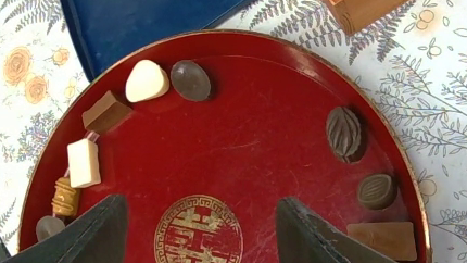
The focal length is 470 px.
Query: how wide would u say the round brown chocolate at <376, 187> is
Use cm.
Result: Probably around 2 cm.
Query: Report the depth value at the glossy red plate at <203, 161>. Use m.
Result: Maybe 0.34 m.
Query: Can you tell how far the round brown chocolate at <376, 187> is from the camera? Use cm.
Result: Estimated at 28 cm.
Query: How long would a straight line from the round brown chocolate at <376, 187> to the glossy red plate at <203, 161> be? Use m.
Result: Somewhere around 0.12 m.
